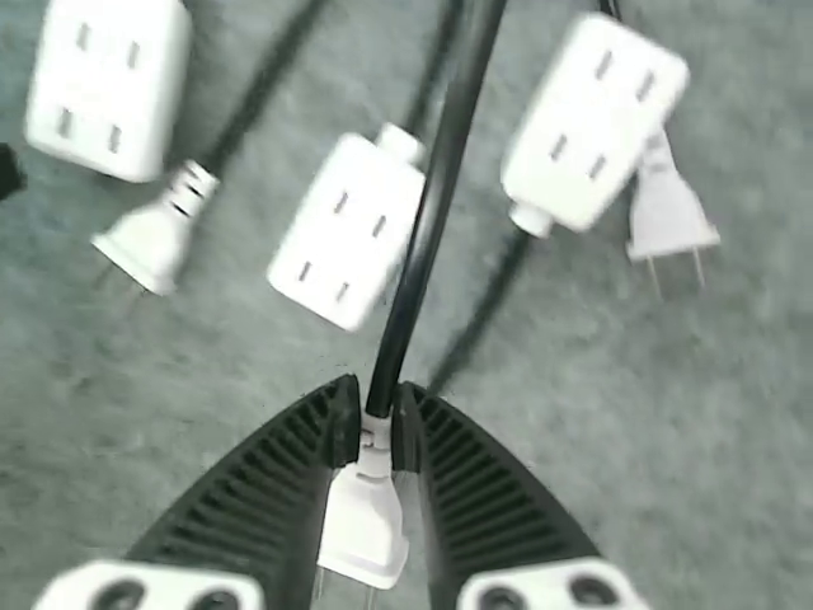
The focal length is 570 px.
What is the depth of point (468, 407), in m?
0.20
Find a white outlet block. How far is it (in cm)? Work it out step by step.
Pixel: (346, 229)
Endpoints: (309, 308), (406, 133)
Apparent size = sqrt((406 - 309)^2 + (308 - 133)^2) = 200 px
True size ≈ 5.8 cm
Depth = focal length * true size / apparent size = 570 * 5.8 / 200 = 16.5 cm
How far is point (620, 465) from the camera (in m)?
0.20
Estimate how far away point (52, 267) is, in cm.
18.4
